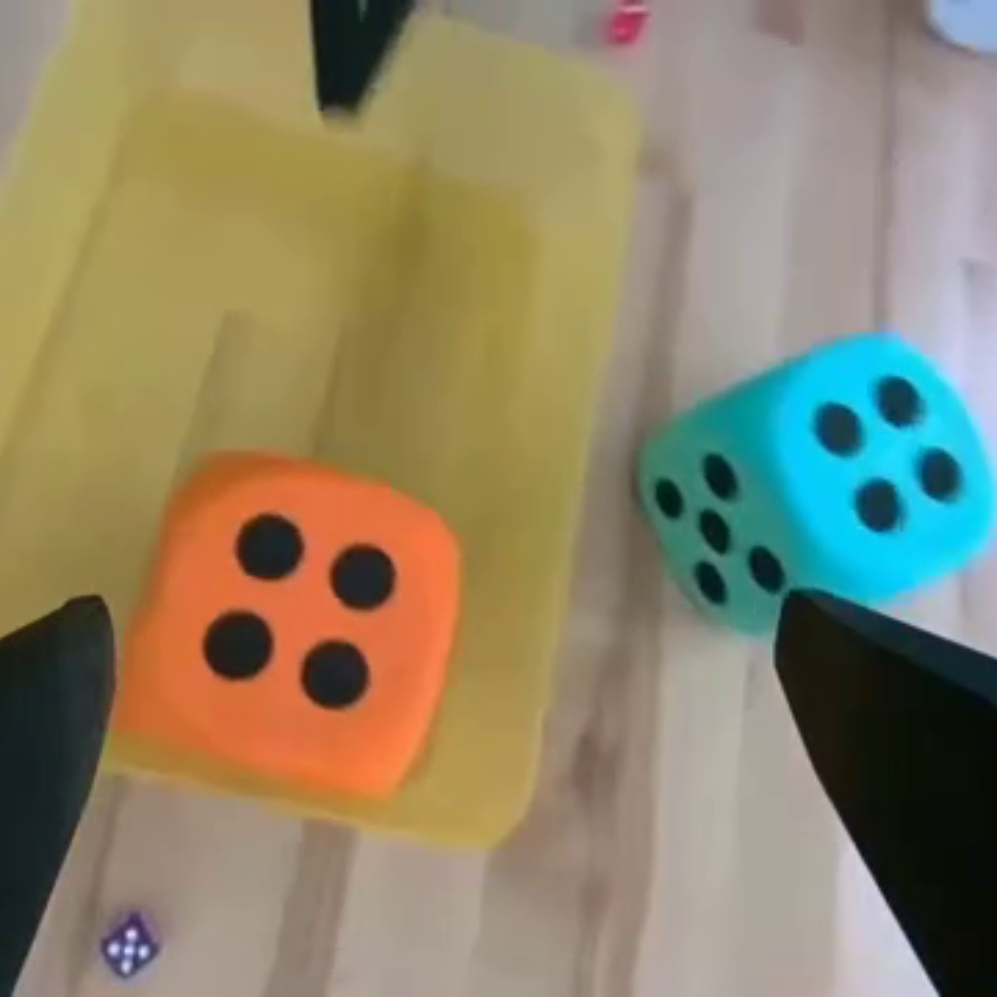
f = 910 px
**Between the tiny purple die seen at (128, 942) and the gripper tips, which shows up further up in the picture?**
The gripper tips are further up in the picture.

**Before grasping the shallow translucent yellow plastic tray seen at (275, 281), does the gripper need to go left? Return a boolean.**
true

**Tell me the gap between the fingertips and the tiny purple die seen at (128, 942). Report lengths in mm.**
approx 216 millimetres

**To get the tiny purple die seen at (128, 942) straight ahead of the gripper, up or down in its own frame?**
To aim directly at the tiny purple die seen at (128, 942), the end effector must shift, in its own frame, down.

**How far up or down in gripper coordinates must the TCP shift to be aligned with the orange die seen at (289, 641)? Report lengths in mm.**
The TCP, moving up or down in gripper coordinates to center on the orange die seen at (289, 641), needs to go 57 millimetres down.

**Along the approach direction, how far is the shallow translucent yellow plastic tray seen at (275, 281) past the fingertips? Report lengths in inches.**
About 9.8 inches, forward only.

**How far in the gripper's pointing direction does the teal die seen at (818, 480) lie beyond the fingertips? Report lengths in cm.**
The teal die seen at (818, 480) is 15.9 centimetres ahead.

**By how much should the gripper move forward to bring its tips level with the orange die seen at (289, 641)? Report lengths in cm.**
Roughly 10.3 centimetres.

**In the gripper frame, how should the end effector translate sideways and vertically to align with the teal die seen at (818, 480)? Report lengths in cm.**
To line the gripper up with the teal die seen at (818, 480) in its own frame, it should move 12.1 centimetres right and 3.4 centimetres down.

